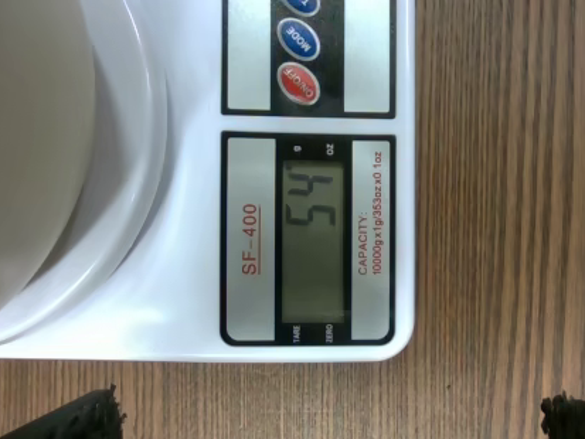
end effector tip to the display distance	7.0 centimetres.
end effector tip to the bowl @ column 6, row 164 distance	7.8 centimetres.
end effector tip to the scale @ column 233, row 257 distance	7.0 centimetres.
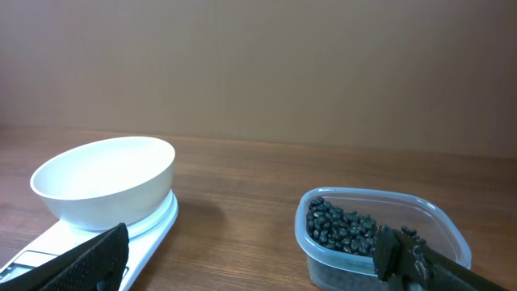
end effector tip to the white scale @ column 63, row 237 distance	34.7 centimetres.
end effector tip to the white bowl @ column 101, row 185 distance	37.2 centimetres.
